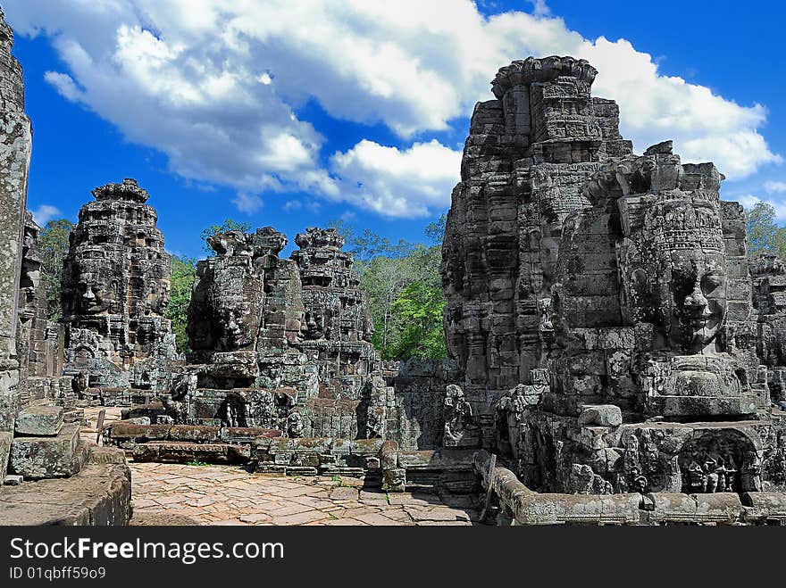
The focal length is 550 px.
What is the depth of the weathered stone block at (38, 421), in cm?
337.5
